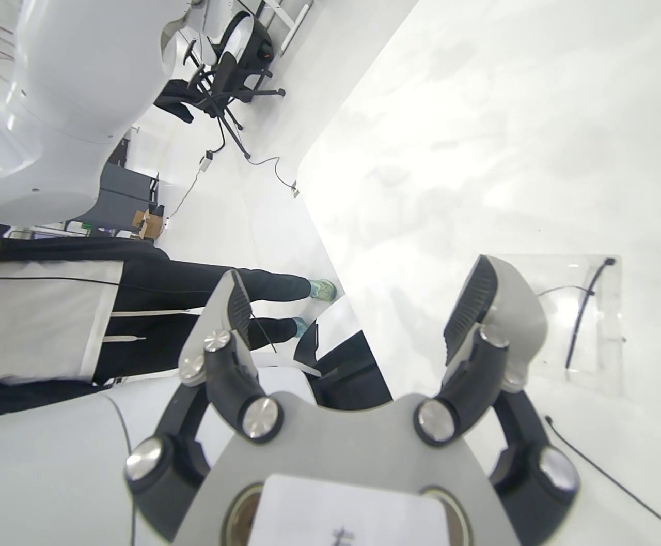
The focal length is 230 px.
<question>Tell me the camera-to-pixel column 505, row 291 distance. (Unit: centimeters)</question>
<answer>In camera coordinates, pixel column 505, row 291 has a depth of 8.0 cm.</answer>
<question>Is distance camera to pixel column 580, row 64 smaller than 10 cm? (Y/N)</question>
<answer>N</answer>
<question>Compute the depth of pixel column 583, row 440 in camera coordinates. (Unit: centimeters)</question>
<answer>Pixel column 583, row 440 appears at a camera distance of 17.3 cm.</answer>
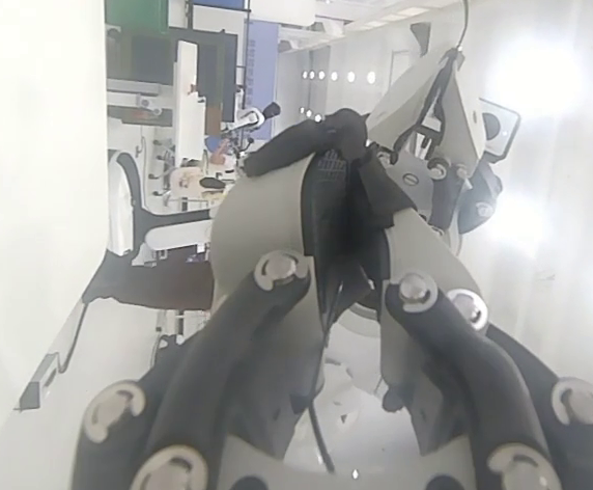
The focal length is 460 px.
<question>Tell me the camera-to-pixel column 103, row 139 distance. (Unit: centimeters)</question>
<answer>In camera coordinates, pixel column 103, row 139 has a depth of 69.8 cm.</answer>
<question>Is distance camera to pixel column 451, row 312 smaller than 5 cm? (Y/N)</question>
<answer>N</answer>
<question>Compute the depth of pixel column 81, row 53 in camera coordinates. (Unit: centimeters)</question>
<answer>Pixel column 81, row 53 appears at a camera distance of 57.4 cm.</answer>
